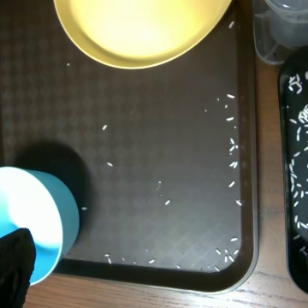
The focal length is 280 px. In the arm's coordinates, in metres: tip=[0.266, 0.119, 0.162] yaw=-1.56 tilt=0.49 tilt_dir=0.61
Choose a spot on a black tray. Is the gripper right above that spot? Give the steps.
Black tray: pixel (298, 264)
Where the gripper would land: (220, 185)
Error right in the image ≈ 0.067 m
Error up in the image ≈ -0.067 m
Image right, in the arm's axes = (cos(yaw), sin(yaw)) = (cos(-1.56), sin(-1.56)) = (0.011, -1.000)
Image up, in the arm's axes = (-sin(yaw), cos(yaw)) = (1.000, 0.011)
Move = error right · image right + error up · image up = 0.067 · (0.011, -1.000) + (-0.067) · (1.000, 0.011) = (-0.066, -0.068) m
Goal = tip + move = (0.266, 0.119) + (-0.066, -0.068) = (0.200, 0.051) m
Length of the move = √((-0.066)² + (-0.068)²) = 0.095 m
Lined up (within 0.02 m)? 0.095 ≥ 0.02, so no
